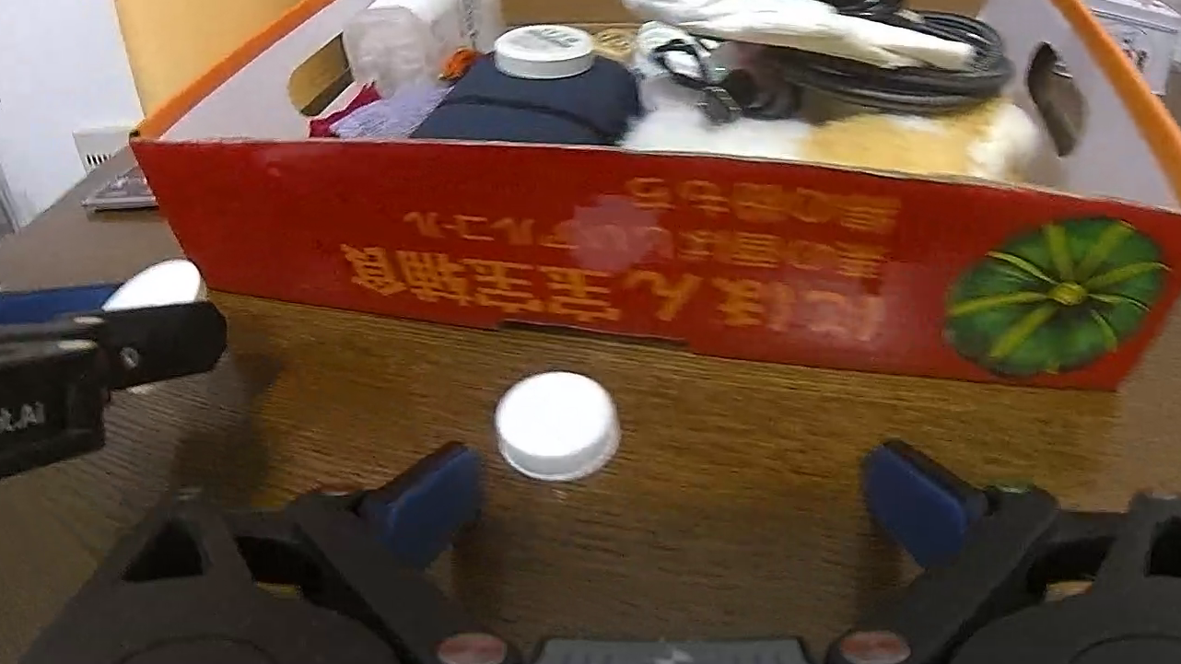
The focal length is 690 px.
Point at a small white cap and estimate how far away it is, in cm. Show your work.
Position in the image: (557, 425)
Edge pixels: (493, 427), (620, 427)
Size in pixels = 620 − 493 = 127 px
True size ≈ 3.1 cm
Depth = focal length × true size / size in pixels = 690 × 3.1 / 127 = 16.8 cm
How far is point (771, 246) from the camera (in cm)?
15.9
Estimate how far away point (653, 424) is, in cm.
17.5
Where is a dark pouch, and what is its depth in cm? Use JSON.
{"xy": [542, 100], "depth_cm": 24.1}
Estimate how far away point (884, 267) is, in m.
0.16
